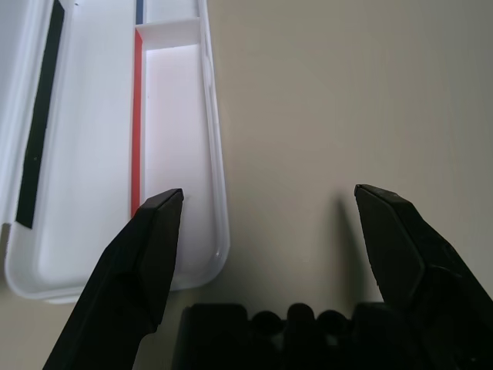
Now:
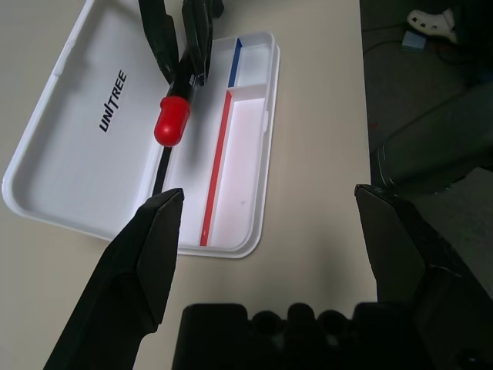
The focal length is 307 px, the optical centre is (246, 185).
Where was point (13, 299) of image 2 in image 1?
out of view
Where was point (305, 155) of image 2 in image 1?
[432, 190]
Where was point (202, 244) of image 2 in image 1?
hidden
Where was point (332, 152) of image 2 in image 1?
[478, 196]
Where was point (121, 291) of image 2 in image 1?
on the gripper
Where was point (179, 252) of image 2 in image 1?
hidden
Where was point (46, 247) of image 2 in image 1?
out of view
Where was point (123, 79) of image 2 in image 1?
out of view
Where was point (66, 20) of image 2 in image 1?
out of view
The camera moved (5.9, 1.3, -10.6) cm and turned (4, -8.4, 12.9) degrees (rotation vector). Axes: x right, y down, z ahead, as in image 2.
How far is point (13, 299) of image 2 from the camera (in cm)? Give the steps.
Same point in image 1: out of view, so can't triangulate
Depth ~ 23.8 cm
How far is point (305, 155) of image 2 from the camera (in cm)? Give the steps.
Same point in image 1: (432, 190)
Lens distortion: small
Corrected for the turn = (432, 190) rotated by (-4, 8.4, -12.9) degrees = (498, 161)
Disparity in x = 498 - 305 = 193 px
Pixels from centre = 498 - 246 = 252 px
Depth = (focal length * move right - pixels from centre * move ahead) / disparity = (307 * 5.9 - 252 * (-10.6)) / 193 = (1811.3 - (-2671.2)) / 193 = 4482.5 / 193 = 23.2 cm
